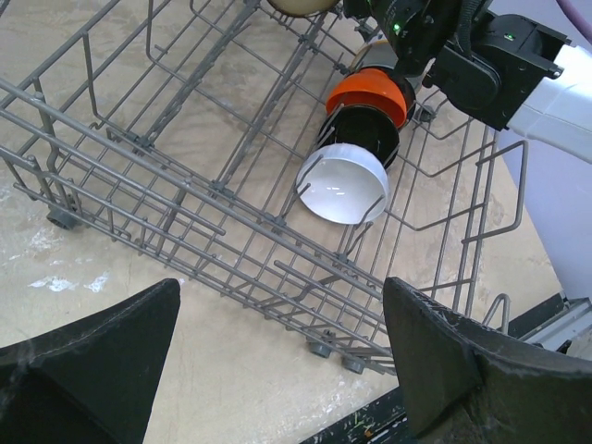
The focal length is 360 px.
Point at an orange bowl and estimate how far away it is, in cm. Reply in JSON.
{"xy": [368, 87], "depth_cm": 46.6}
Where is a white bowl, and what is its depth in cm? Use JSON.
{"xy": [348, 179], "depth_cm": 46.4}
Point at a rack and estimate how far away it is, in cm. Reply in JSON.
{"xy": [105, 120], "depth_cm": 43.9}
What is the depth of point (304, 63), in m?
0.597
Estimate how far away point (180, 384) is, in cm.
39.3
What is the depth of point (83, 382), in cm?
8.2
